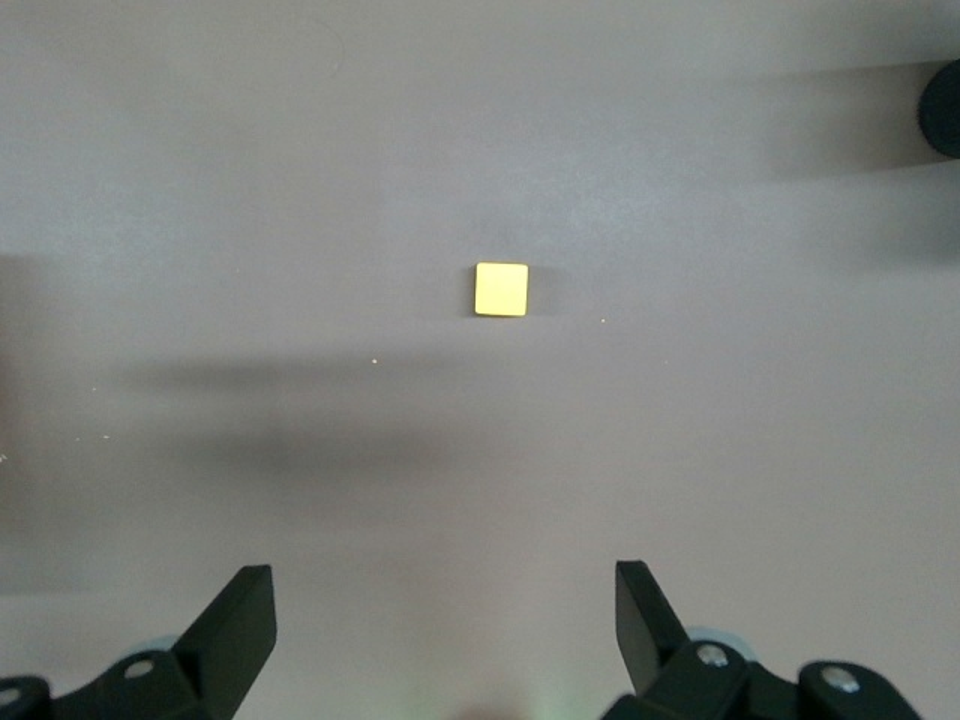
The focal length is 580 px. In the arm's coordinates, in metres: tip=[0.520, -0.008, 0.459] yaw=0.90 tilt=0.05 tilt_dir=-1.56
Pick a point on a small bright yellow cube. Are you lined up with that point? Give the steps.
Small bright yellow cube: pixel (501, 281)
Spot straight below the gripper: (484, 355)
Offset right in the picture ≈ 0.019 m
Offset up in the picture ≈ 0.079 m
Picture right, in the arm's axes = (cos(yaw), sin(yaw)) = (cos(0.90), sin(0.90)) = (0.622, 0.783)
Picture up, in the arm's axes = (-sin(yaw), cos(yaw)) = (-0.783, 0.622)
Move = offset right × picture right + offset up × picture up = 0.019 × (0.622, 0.783) + 0.079 × (-0.783, 0.622) = (-0.050, 0.064) m
New position = tip + move = (0.520, -0.008) + (-0.050, 0.064) = (0.470, 0.056) m
Distance to move = √((-0.050)² + 0.064²) = 0.081 m
Lined up (within 0.02 m)? 0.081 ≥ 0.02, so no
